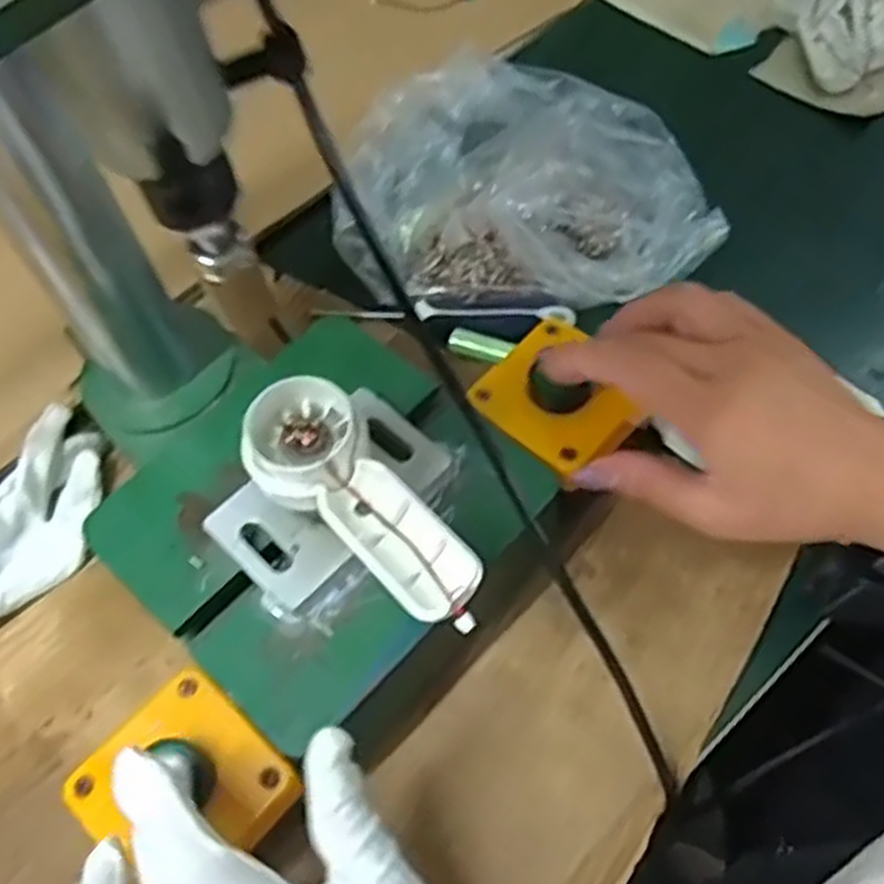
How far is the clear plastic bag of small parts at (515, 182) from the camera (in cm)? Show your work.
Opposite edges: (364, 210), (722, 210)
True size ≈ 20.9 cm
Size in the image = 722 − 364 = 358 px
Focal length ≈ 870 px
Depth = focal length × true size ÷ size in the image = 870 × 20.9 ÷ 358 = 50.8 cm
